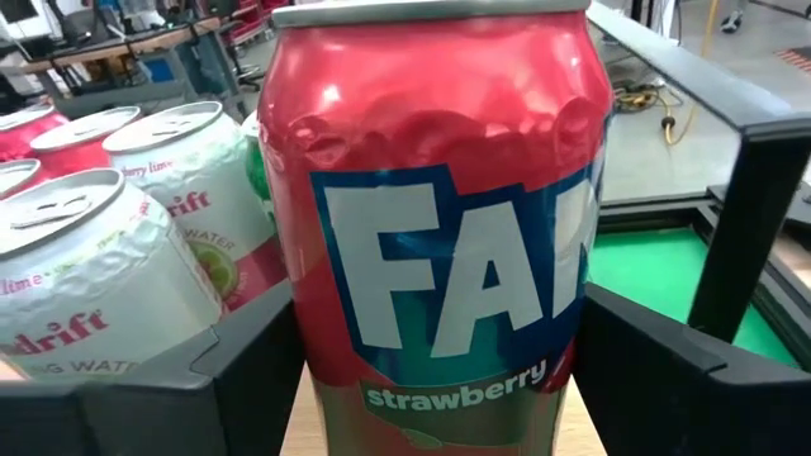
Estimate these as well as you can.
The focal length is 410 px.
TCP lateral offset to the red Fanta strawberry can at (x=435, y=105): left by 0.6 centimetres
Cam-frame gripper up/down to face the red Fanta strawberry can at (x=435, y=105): up
